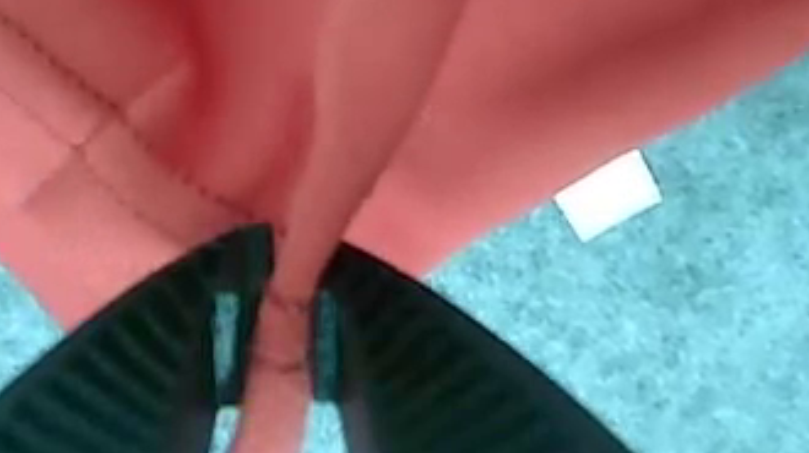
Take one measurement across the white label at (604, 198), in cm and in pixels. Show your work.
Actual size ≈ 1.6 cm
Edge pixels: (565, 220), (653, 173)
Size in the image = sqrt((653 - 565)^2 + (220 - 173)^2) = 100 px
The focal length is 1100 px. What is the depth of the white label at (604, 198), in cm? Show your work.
Depth = focal length * actual size / size in the image = 1100 * 1.6 / 100 = 17.6 cm
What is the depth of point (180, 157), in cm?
14.9
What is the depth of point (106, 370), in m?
0.102
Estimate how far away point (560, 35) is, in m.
0.153
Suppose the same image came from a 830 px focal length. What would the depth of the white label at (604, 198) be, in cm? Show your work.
Depth = focal length * actual size / size in the image = 830 * 1.6 / 100 = 13.3 cm
